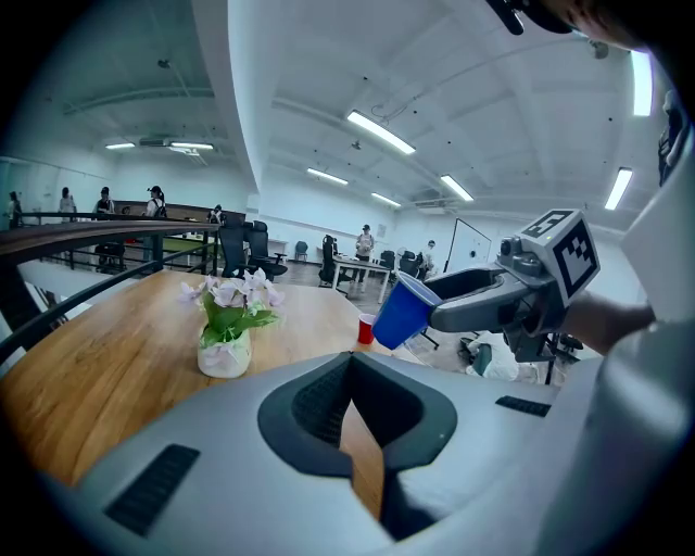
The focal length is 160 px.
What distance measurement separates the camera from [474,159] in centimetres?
268.7

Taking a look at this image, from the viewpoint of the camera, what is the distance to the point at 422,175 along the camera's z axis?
381.7 cm

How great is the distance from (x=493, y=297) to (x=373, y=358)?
0.12m

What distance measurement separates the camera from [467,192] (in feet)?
10.05

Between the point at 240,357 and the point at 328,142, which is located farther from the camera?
the point at 328,142

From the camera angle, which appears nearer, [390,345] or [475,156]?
[390,345]

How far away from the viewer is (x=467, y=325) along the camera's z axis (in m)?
0.12

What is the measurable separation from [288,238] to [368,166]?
3481mm

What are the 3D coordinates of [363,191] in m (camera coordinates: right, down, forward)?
(0.579, -3.103, 5.743)

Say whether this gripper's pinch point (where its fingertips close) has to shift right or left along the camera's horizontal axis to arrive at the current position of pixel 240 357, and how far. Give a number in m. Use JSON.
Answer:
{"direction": "left", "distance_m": 0.210}

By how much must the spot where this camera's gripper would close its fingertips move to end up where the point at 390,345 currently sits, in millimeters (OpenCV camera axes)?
(41, 29, 68)

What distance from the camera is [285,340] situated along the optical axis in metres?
0.42

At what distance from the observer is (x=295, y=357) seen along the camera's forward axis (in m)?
0.36

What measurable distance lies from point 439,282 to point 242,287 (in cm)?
32.9

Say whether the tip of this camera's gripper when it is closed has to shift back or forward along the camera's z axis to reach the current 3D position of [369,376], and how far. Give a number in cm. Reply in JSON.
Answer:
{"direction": "back", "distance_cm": 2.5}

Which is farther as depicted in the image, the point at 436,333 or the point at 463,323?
the point at 436,333

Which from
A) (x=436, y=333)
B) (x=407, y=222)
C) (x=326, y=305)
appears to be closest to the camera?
(x=326, y=305)

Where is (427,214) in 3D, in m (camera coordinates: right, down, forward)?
(2.933, -2.217, 5.515)

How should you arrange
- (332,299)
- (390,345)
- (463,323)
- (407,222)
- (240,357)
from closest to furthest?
(463,323)
(390,345)
(240,357)
(332,299)
(407,222)

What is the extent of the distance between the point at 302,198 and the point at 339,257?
11.735ft

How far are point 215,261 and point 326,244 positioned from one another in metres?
1.79

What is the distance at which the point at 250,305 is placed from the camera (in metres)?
0.26

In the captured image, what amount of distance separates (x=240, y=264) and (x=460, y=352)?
122.98 inches

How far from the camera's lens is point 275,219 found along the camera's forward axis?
16.794 feet

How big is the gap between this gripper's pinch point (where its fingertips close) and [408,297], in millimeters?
80

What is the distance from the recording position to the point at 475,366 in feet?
4.75

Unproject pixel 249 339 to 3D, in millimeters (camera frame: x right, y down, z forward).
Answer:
(-212, 140, 309)
